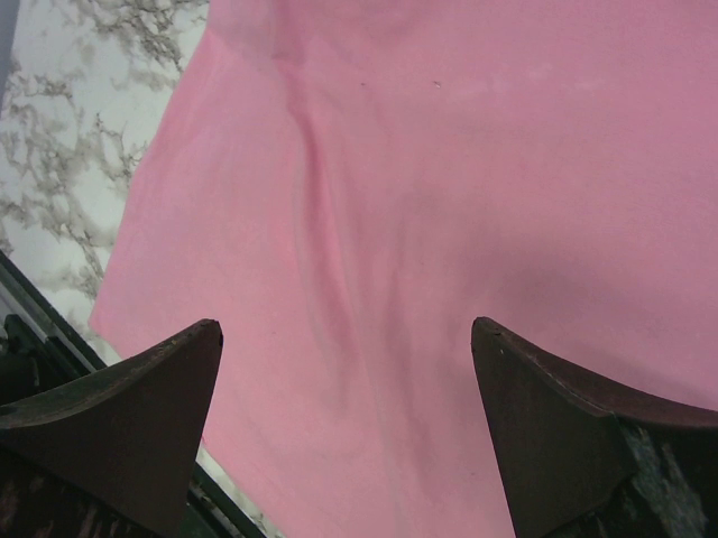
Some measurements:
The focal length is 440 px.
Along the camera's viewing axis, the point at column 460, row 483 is 9.2 in out.
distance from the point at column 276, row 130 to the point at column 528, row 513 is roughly 10.9 in
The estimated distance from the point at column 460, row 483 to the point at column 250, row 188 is 9.3 in.
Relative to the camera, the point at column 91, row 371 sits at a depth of 17.6 in.
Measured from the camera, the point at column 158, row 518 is 4.1 in away.
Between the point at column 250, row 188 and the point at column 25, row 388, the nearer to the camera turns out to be the point at column 250, row 188.
